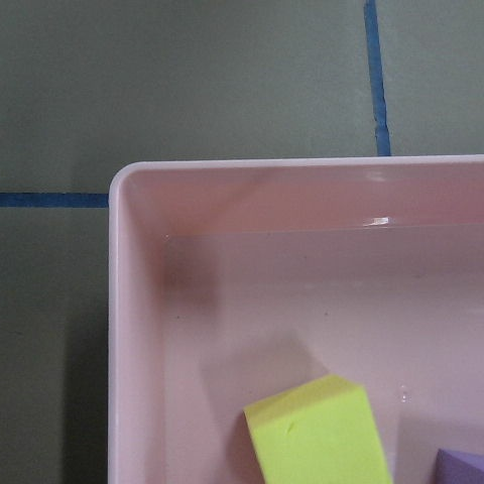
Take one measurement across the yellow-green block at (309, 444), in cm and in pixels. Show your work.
Physical size ≈ 6.3 cm
Opposite edges: (257, 460), (375, 424)
Apparent size = √((375 - 257)² + (460 - 424)²) = 123 px
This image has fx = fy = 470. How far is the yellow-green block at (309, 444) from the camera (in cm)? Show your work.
Depth = focal length · physical size / apparent size = 470 · 6.3 / 123 = 24.1 cm
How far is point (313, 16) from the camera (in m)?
0.363
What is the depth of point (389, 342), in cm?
31.1
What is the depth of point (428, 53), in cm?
36.4
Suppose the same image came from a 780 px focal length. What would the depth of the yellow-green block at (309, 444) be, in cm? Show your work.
Depth = focal length · physical size / apparent size = 780 · 6.3 / 123 = 40.0 cm
